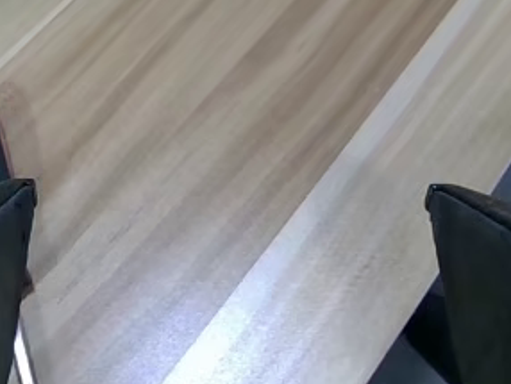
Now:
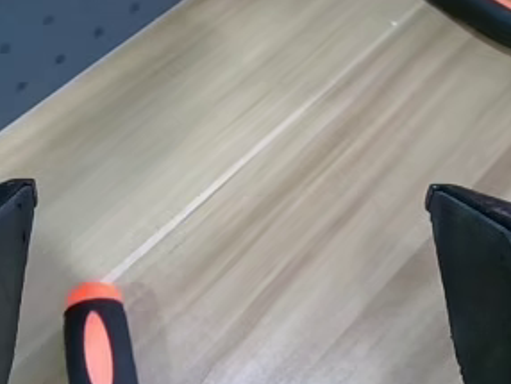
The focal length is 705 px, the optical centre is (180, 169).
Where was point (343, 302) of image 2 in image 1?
[196, 83]
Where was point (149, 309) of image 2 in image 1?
[18, 105]
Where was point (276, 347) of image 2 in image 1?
[135, 125]
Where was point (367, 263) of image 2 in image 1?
[218, 48]
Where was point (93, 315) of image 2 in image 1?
out of view
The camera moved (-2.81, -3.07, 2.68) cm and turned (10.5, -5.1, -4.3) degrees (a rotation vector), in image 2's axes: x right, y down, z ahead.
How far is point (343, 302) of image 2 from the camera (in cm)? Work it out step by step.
Same point in image 1: (196, 83)
Lens distortion: small
With the camera's turn undone = (196, 83) rotated by (-10.5, 5.1, 4.3) degrees = (261, 216)
Disparity in y = 216 - 302 = -86 px
Pixels from centre = 216 - 169 = 47 px
Depth = (focal length × move down - pixels from centre × move ahead) / disparity = (705 × (-3.07) - 47 × 2.68) / (-86) = (-2164.35 - 125.96) / (-86) = -2290.31 / (-86) = 26.6 cm
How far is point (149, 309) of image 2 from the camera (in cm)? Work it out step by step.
Same point in image 1: (18, 105)
Lens distortion: small
With the camera's turn undone = (18, 105) rotated by (-10.5, 5.1, 4.3) degrees = (83, 225)
Disparity in y = 225 - 309 = -84 px
Pixels from centre = 225 - 169 = 56 px
Depth = (focal length × move down - pixels from centre × move ahead) / disparity = (705 × (-3.07) - 56 × 2.68) / (-84) = (-2164.35 - 150.08) / (-84) = -2314.43 / (-84) = 27.6 cm
